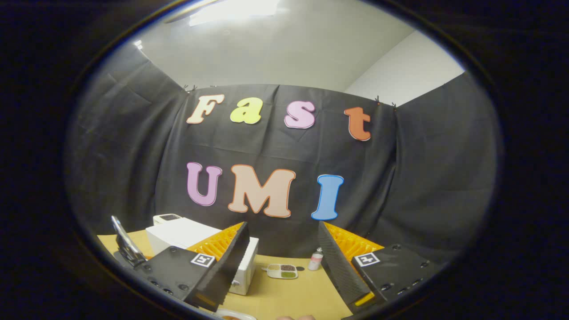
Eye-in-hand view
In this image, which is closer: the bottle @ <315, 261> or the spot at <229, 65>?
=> bottle @ <315, 261>
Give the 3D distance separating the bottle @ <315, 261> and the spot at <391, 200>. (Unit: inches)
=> 23.4
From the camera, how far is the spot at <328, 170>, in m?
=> 0.769
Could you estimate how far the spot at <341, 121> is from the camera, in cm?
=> 81.6
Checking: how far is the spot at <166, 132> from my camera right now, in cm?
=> 82.3
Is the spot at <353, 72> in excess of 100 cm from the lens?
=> Yes.
